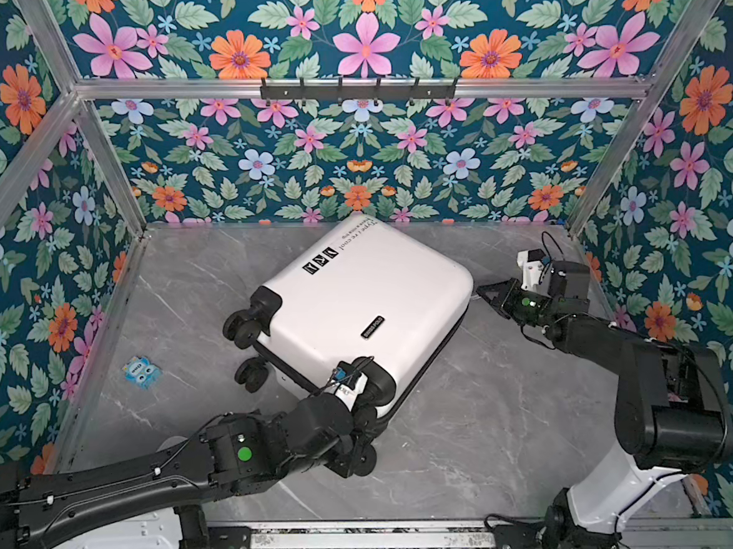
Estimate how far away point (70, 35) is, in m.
0.874
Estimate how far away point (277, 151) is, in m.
1.088
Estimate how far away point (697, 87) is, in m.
0.854
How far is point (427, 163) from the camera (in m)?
1.117
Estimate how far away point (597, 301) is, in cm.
112.6
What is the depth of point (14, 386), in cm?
81.0
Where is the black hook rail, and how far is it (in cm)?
(291, 89), 92.9 cm
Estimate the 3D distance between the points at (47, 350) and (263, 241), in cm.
53.4
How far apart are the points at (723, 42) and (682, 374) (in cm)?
64.3
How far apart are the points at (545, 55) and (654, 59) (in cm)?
22.3
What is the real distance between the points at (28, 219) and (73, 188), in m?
0.157
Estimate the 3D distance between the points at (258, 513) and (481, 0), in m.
0.998
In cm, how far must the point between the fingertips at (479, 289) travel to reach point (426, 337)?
23.8
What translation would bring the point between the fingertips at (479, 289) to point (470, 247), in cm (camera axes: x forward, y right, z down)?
22.5, 4.9, -9.8
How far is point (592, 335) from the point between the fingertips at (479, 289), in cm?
31.8
